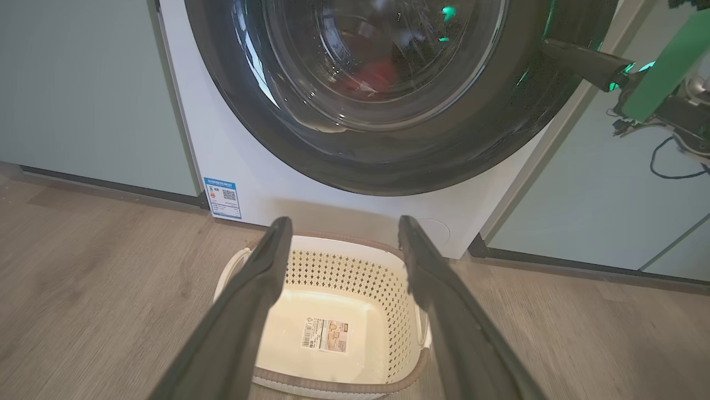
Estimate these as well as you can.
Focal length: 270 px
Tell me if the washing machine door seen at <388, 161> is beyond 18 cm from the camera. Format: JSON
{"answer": true}

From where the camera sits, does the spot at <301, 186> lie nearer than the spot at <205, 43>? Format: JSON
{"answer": false}

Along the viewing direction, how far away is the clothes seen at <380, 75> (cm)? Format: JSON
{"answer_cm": 41.2}

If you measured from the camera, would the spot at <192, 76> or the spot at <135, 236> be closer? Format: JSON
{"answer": "spot at <192, 76>"}

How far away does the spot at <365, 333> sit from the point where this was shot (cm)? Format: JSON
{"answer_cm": 51.1}

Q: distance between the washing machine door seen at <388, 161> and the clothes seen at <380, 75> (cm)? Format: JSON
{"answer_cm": 13.3}

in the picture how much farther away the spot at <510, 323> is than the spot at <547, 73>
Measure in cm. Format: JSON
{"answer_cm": 25.7}

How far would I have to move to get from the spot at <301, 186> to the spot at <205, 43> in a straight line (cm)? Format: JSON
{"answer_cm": 28.8}

